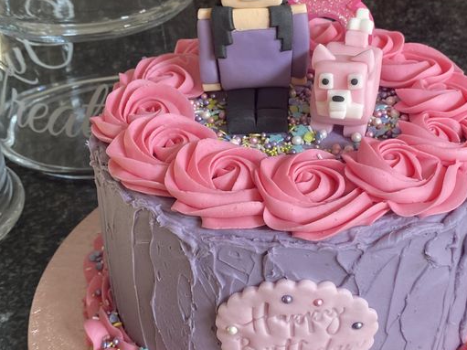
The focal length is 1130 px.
- Say the depth of the minecraft character figure at (251,30).
- 54.7 cm.
- How far is the pink wolf figure at (346,79) from where the picture was taken?
- 53.2 cm.
- what is distance between the pink wolf figure at (346,79) and the birthday cake at (295,221)
- 8.1 cm.
- Depth of the birthday cake at (295,221) from the viewer?
- 49.0 cm.
